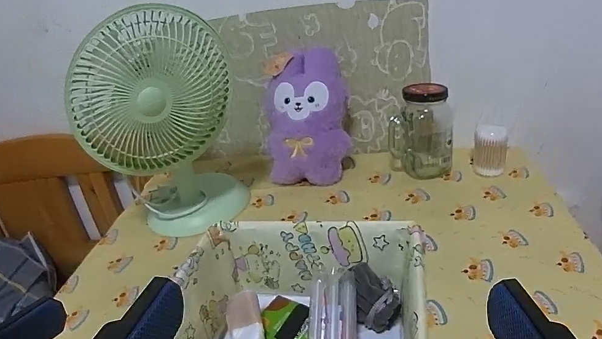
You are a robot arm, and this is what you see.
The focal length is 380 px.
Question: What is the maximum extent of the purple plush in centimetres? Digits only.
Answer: 22

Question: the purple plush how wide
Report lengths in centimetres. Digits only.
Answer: 12

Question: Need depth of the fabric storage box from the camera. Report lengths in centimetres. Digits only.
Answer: 35

